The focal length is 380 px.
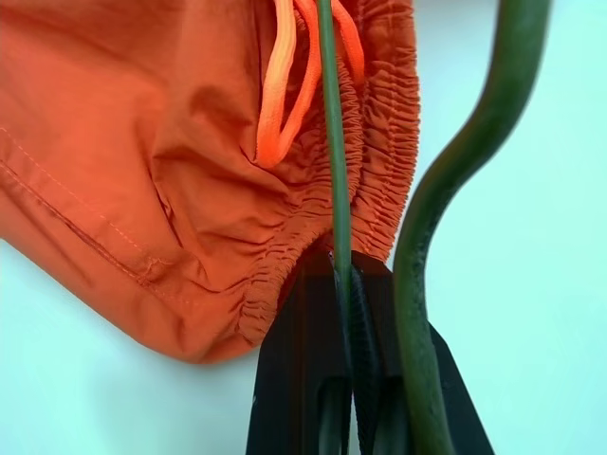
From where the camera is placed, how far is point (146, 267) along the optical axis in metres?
0.102

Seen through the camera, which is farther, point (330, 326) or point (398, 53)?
point (398, 53)

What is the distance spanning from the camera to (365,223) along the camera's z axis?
0.109m

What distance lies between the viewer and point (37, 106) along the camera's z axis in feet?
0.377

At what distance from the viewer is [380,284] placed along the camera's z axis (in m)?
0.072

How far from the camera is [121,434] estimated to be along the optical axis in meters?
0.102

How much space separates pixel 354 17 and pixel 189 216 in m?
0.071

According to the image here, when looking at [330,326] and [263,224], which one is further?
[263,224]

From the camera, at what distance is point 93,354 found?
0.350 feet

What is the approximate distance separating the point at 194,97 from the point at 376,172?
57mm

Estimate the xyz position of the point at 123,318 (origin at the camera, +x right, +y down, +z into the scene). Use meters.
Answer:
(-0.049, 0.025, 0.105)

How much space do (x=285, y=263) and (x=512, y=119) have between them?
0.066m

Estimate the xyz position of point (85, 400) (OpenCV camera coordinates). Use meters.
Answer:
(-0.059, 0.048, 0.103)

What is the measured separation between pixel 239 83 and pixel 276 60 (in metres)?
0.015

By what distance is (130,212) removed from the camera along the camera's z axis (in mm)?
106

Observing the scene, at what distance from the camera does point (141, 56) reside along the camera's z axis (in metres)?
0.119

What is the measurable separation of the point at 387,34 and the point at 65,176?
0.322 feet

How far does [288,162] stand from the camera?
11.3 cm

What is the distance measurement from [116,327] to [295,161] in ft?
0.237

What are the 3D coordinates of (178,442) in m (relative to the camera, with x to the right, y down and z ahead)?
(-0.034, 0.061, 0.105)
